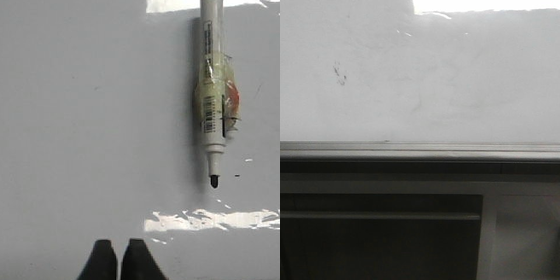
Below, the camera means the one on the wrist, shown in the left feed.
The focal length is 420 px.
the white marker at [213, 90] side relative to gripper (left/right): Right.
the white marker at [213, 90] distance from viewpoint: 0.266 m.
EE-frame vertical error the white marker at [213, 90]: Up: 0.014 m.
